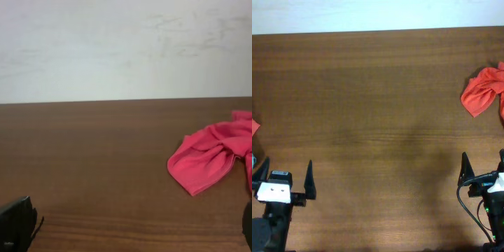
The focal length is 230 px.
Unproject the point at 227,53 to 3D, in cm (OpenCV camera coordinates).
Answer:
(24.6, -17.6, 53.6)

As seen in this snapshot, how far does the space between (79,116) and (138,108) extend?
0.484ft

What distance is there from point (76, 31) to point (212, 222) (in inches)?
20.10

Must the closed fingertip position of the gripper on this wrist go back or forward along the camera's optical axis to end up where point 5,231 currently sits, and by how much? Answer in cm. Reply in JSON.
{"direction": "back", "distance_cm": 1.7}

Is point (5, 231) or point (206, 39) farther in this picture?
point (206, 39)

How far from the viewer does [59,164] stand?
0.41 m

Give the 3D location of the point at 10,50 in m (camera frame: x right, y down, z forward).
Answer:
(-0.301, -0.198, 0.609)

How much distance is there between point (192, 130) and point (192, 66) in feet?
0.64

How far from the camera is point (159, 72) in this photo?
58.5 centimetres

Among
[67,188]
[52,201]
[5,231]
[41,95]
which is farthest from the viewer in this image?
[41,95]

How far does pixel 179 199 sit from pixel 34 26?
1.730 ft

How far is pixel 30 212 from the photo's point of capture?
0.09 metres

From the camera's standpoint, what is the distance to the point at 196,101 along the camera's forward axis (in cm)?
58.1

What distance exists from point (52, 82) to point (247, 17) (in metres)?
0.51

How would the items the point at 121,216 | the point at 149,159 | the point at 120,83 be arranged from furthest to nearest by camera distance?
the point at 120,83
the point at 149,159
the point at 121,216

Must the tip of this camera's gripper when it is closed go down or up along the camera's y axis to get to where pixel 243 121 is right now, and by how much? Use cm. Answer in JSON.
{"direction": "up", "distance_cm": 4.3}

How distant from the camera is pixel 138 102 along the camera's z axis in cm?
61.1

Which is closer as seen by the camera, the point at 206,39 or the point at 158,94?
the point at 206,39

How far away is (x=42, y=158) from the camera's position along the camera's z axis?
0.43m

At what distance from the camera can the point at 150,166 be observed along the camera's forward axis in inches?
14.90

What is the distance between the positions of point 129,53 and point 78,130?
23.2cm

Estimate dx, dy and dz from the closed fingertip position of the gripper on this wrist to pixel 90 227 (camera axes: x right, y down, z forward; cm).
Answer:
(-5.0, 9.3, 19.3)

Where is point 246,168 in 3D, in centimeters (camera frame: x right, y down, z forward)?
(18.9, 6.6, 34.3)

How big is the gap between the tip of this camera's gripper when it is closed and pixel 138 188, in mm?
249

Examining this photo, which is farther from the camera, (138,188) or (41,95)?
(41,95)

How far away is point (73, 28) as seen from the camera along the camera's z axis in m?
0.56

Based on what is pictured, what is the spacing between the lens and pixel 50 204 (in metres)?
0.33
